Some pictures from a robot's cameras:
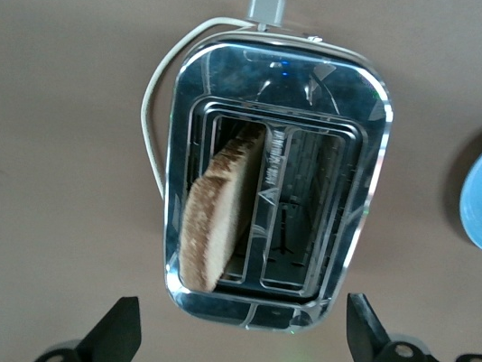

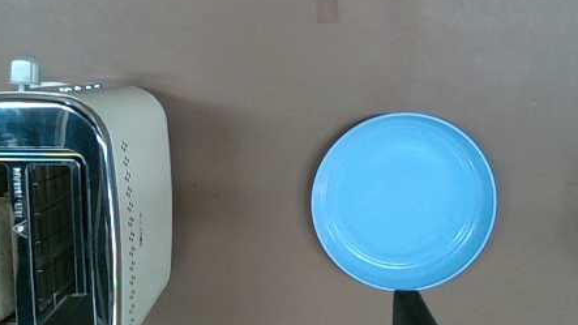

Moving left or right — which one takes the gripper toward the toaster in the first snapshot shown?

right

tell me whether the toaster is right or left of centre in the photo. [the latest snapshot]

left

